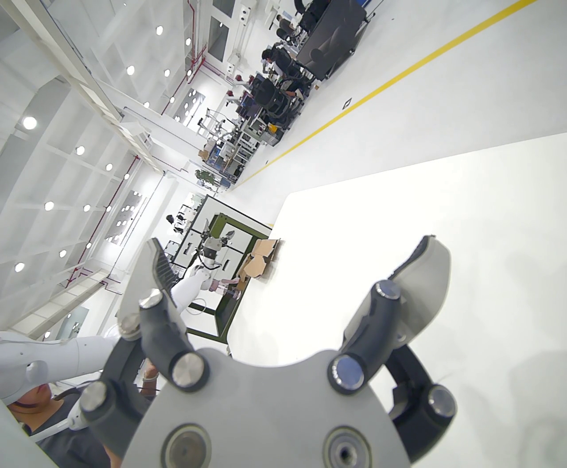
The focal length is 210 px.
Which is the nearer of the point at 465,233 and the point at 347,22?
the point at 465,233

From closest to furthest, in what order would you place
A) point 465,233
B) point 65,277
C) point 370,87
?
point 465,233 → point 370,87 → point 65,277

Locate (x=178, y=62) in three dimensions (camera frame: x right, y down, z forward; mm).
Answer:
(-2846, -4486, 5690)

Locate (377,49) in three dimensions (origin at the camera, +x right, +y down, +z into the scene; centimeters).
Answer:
(111.4, -194.9, 226.2)

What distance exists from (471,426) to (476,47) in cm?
186.0

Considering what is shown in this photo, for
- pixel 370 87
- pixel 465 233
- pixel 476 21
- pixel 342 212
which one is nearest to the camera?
pixel 465 233

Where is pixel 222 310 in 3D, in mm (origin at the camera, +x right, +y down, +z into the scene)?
(-390, 607, 1410)

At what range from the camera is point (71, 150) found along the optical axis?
13.835 ft

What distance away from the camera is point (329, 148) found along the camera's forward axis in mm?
2205

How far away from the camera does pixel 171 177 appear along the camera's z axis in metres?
5.999

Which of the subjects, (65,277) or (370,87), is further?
(65,277)

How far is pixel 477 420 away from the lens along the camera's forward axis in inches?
6.44

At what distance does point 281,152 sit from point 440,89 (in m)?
2.639

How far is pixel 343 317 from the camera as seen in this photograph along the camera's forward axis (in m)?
0.360

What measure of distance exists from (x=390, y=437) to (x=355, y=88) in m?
2.871

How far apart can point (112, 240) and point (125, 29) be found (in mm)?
5088

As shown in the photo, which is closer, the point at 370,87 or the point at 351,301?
the point at 351,301

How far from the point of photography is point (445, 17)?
57.94 inches

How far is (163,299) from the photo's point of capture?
2.98 inches

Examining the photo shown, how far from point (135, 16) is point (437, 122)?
5847mm

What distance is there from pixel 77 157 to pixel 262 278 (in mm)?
6003

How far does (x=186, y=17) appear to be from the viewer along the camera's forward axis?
5.154 metres

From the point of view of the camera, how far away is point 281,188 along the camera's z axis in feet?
9.309
